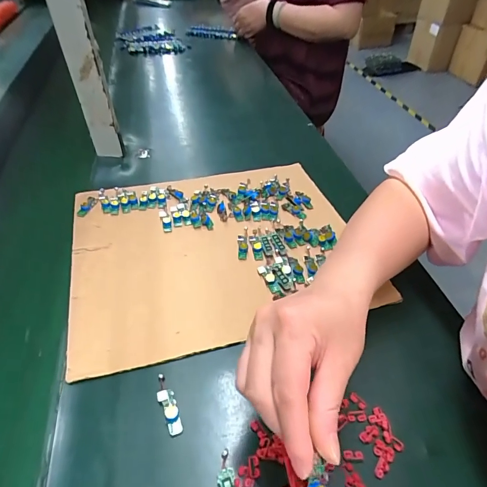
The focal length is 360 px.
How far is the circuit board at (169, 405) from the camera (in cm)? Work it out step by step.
Edge pixels: (158, 373), (179, 435)
Physical size ≈ 5.5 cm
Size in pixels = √((179 − 158)² + (435 − 373)²) = 65 px
Distance from the camera = focal length × physical size ÷ size in pixels = 360 × 5.5 ÷ 65 = 30.5 cm
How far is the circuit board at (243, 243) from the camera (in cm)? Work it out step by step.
Edge pixels: (244, 228), (246, 259)
Physical size ≈ 3.9 cm
Size in pixels = √((246 − 244)² + (259 − 228)²) = 31 px
Distance from the camera = focal length × physical size ÷ size in pixels = 360 × 3.9 ÷ 31 = 45.3 cm
